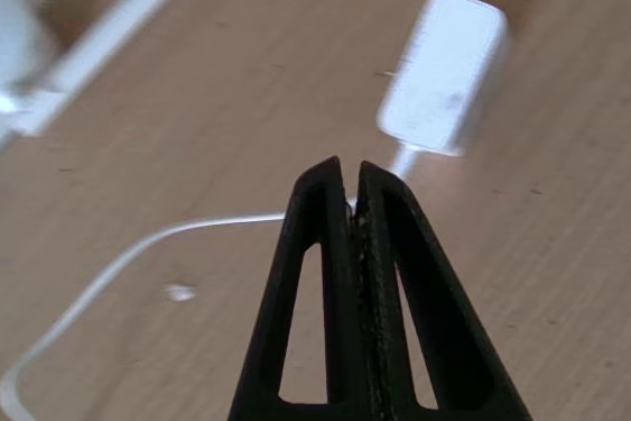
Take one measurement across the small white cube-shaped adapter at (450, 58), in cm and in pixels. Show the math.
True span ≈ 6.4 cm
Edge pixels: (413, 146), (475, 0)
Apparent span = √((475 − 413)² + (146 − 0)²) = 159 px
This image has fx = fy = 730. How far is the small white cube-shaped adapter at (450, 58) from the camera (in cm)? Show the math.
Depth = focal length × true span / apparent span = 730 × 6.4 / 159 = 29.4 cm
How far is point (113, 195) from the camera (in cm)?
36.1
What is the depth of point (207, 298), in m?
0.33
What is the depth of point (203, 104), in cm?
36.1
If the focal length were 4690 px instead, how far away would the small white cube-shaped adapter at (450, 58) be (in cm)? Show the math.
Depth = focal length × true span / apparent span = 4690 × 6.4 / 159 = 188.8 cm
